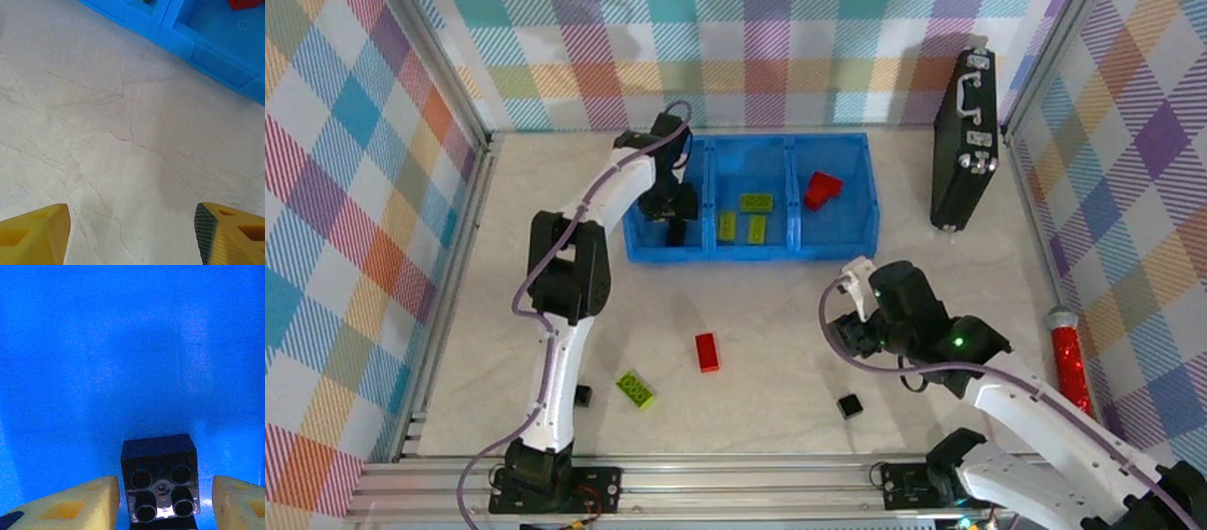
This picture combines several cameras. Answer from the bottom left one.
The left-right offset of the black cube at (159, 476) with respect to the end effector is 3 mm to the left.
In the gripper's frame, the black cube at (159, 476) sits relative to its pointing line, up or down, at 4 mm up.
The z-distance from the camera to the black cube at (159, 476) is 93 mm.
